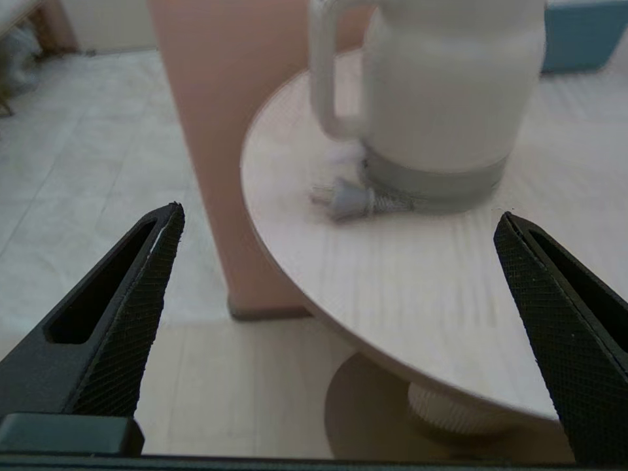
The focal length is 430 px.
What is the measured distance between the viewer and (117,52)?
2.650 meters

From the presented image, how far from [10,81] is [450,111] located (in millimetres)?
2644

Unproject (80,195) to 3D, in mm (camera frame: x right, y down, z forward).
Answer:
(-920, -159, 1663)

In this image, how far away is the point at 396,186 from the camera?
0.394 meters

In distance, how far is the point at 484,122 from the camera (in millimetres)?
348

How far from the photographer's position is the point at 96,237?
148.9 centimetres

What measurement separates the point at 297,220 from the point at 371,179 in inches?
3.30

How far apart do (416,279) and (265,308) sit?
0.911 m

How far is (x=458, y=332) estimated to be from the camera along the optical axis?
0.308 metres

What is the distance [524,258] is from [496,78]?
0.261 metres

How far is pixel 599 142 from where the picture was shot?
0.490 m

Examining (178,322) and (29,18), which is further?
(29,18)

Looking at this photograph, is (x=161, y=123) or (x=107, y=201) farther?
(x=161, y=123)

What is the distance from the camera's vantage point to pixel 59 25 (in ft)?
8.330

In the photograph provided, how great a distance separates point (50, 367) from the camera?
7.0 centimetres

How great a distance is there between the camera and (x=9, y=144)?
6.377ft

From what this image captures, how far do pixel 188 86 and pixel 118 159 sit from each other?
4.180 feet

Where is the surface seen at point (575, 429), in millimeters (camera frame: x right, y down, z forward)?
(53, 39, 86)

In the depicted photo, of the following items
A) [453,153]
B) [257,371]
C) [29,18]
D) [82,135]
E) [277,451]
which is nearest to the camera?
[453,153]

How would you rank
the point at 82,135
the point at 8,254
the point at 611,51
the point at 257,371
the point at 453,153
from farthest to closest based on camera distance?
the point at 82,135
the point at 8,254
the point at 257,371
the point at 611,51
the point at 453,153

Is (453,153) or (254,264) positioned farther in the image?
(254,264)

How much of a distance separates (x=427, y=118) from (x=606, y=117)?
1.058 feet

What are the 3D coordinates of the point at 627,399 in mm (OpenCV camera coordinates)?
(53, 28, 73)
